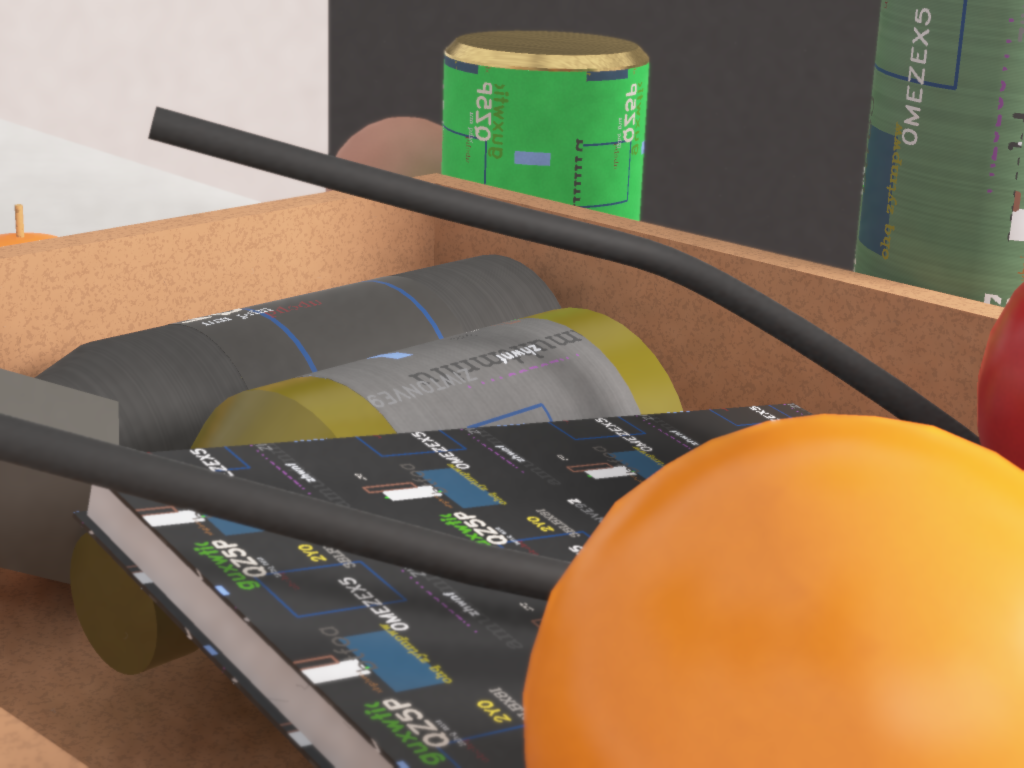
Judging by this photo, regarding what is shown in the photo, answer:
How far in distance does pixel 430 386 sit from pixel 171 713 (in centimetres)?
9.0

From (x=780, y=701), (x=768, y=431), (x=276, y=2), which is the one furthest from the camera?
(x=276, y=2)

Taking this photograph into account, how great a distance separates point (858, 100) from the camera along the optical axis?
2.712 m

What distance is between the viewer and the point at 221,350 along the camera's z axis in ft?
1.397

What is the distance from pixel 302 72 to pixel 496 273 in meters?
1.237

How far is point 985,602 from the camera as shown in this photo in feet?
0.567

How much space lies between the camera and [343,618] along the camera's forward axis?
0.888 ft

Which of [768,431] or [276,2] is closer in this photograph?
[768,431]

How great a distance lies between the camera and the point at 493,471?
342mm

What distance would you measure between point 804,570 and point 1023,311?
15.3cm

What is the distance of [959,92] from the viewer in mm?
432

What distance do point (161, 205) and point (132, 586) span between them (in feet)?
1.729

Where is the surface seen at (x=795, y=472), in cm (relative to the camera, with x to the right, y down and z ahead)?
(3.1, 1.0, 18.6)

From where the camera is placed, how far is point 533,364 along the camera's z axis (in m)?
0.398

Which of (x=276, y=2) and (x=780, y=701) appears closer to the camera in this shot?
(x=780, y=701)

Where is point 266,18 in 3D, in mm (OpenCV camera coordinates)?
(-234, -349, 1644)

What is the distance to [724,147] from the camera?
2.809m

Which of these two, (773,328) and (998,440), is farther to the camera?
(773,328)

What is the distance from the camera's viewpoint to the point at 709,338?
48.8 cm

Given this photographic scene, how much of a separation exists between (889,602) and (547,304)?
331mm

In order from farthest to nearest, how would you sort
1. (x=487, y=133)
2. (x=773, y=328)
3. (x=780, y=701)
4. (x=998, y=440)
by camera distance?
(x=487, y=133) → (x=773, y=328) → (x=998, y=440) → (x=780, y=701)

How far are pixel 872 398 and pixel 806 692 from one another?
0.208m

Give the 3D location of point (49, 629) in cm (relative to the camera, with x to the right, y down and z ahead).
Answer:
(-10.9, 5.8, 40.4)
